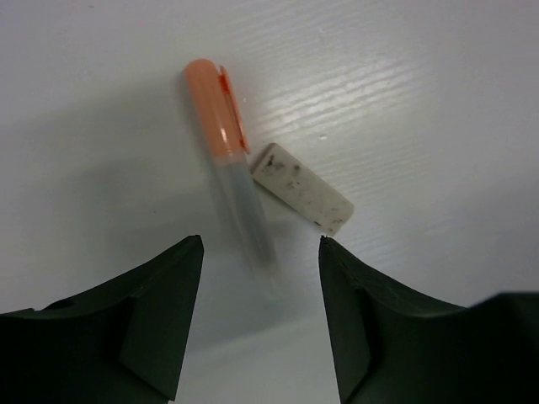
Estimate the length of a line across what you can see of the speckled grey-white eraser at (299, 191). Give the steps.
True size: about 2.0 cm
Endpoints: (288, 206), (314, 173)
Size in the image = sqrt((314 - 288)^2 + (206 - 173)^2) = 42 px
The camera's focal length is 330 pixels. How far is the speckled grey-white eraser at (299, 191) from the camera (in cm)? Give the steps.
Depth = focal length * true size / size in the image = 330 * 2.0 / 42 = 15.7 cm
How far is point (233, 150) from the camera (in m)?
0.145
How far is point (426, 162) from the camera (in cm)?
17.7
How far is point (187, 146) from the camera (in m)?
0.162
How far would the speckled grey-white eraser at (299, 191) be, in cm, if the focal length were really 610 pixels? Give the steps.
Depth = focal length * true size / size in the image = 610 * 2.0 / 42 = 29.0 cm
